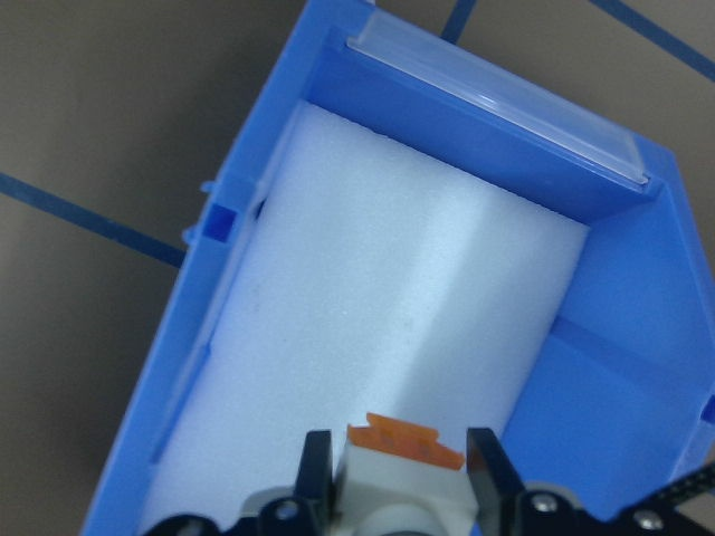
The camera sees point (30, 145) at a depth of 27.4 cm.
Of point (535, 165) and point (665, 467), the one farther from the camera is point (535, 165).
From where the picture was taken, point (351, 25) is about 22.7 cm away.
Measured from the camera, point (324, 288) is 29.9 cm away.
